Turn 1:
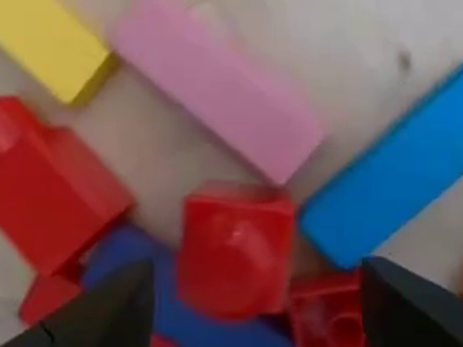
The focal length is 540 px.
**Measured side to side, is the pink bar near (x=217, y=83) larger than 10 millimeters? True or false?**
True

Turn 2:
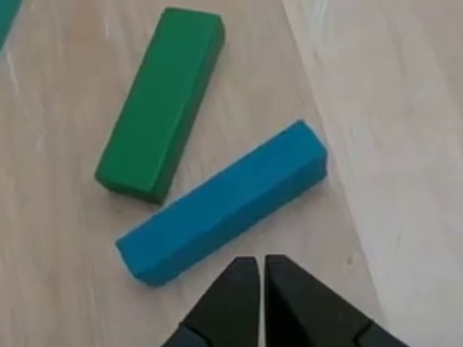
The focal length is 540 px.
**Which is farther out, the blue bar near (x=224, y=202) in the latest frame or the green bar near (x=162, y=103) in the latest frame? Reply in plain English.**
I'd go with the green bar.

